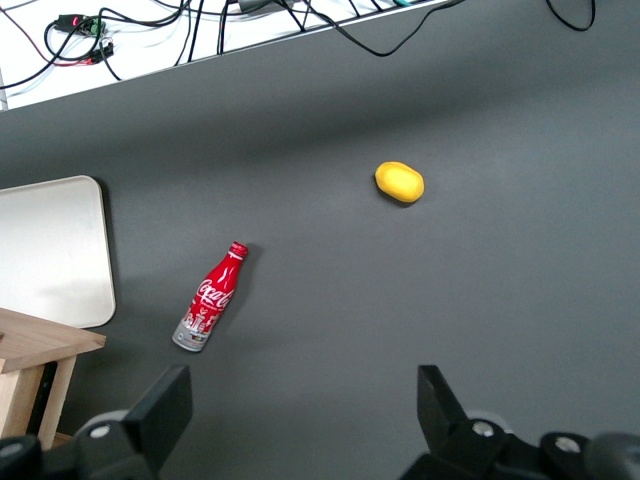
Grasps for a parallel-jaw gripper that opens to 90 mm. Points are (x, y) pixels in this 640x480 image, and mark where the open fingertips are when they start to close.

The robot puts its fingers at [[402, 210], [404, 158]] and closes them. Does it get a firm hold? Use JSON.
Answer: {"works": true}

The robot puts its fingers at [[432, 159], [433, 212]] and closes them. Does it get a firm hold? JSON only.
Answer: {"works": false, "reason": "misses"}

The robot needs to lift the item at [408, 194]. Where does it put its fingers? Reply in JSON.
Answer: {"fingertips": [[387, 202], [410, 164]]}

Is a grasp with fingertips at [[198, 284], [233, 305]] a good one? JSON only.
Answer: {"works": true}

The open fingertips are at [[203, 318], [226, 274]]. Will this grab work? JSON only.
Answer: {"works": false, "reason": "too_narrow"}

